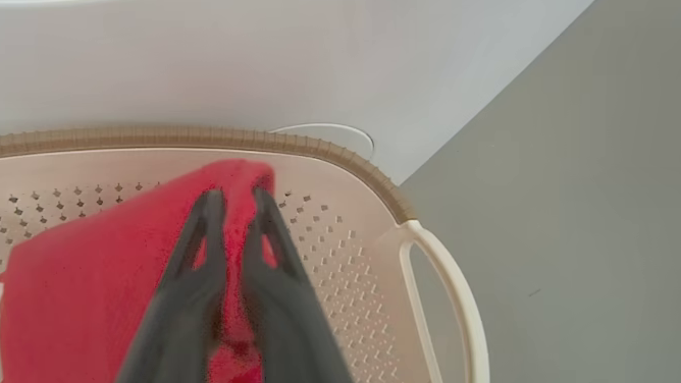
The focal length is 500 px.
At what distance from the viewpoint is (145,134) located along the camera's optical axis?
0.27 meters

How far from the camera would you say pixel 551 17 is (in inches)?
10.26

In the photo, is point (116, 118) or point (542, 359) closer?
point (116, 118)

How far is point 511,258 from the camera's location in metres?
0.49

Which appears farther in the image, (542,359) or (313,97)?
(542,359)

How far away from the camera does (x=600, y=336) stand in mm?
490

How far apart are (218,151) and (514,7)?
0.543 ft

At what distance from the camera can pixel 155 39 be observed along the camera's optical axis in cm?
20.7

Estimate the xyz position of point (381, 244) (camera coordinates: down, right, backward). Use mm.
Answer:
(28, 20, -280)

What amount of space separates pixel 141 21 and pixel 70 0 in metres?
0.03

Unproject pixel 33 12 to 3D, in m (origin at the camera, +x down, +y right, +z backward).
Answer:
(-0.072, -0.124, -0.176)

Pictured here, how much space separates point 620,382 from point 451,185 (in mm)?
203

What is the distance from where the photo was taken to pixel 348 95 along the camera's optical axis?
288mm

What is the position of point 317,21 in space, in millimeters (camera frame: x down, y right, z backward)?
(-76, -10, -222)

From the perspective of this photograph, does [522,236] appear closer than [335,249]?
No

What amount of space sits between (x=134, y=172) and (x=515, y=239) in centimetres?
35.4

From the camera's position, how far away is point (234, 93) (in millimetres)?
261

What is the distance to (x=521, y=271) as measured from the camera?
1.596ft

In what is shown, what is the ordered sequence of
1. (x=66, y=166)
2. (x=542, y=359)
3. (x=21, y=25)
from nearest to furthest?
(x=21, y=25)
(x=66, y=166)
(x=542, y=359)

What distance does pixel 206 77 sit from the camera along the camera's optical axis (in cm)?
24.3

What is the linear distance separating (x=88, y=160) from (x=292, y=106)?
121 mm

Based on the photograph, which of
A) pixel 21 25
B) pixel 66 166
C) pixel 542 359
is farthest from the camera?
pixel 542 359

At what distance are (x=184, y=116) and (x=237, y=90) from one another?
3.8cm
